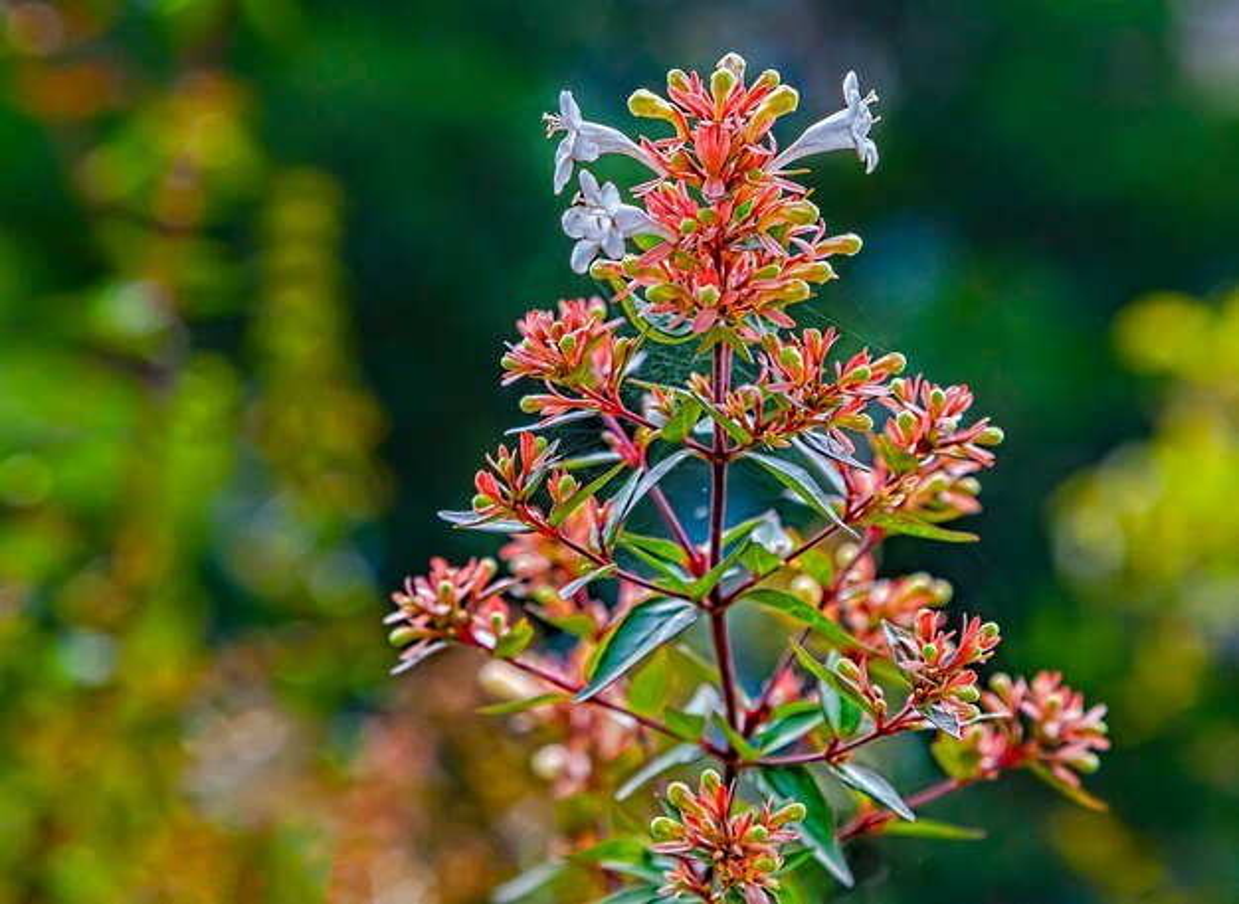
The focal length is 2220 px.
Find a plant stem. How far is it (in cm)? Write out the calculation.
Position in the image: (717, 548)
Edge pixels: (717, 347), (729, 782)
Size in the image = sqrt((729 - 717)^2 + (782 - 347)^2) = 435 px
True size ≈ 6.1 cm
Distance = focal length * true size / size in the image = 2220 * 6.1 / 435 = 31.1 cm
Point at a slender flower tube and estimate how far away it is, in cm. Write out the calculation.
Position in the image: (586, 141)
Edge pixels: (547, 129), (658, 165)
Size in the image = sqrt((658 - 547)^2 + (165 - 129)^2) = 117 px
True size ≈ 1.7 cm
Distance = focal length * true size / size in the image = 2220 * 1.7 / 117 = 32.3 cm
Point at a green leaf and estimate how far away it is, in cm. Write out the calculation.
Position in the image: (638, 639)
Edge pixels: (574, 697), (685, 602)
Size in the image = sqrt((685 - 574)^2 + (697 - 602)^2) = 146 px
True size ≈ 2.1 cm
Distance = focal length * true size / size in the image = 2220 * 2.1 / 146 = 31.9 cm
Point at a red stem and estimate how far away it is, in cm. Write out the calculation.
Position in the image: (614, 707)
Edge pixels: (507, 659), (725, 756)
Size in the image = sqrt((725 - 507)^2 + (756 - 659)^2) = 239 px
True size ≈ 3.7 cm
Distance = focal length * true size / size in the image = 2220 * 3.7 / 239 = 34.4 cm
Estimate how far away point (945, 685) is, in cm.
30.0
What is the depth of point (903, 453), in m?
0.31
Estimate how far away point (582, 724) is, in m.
0.40
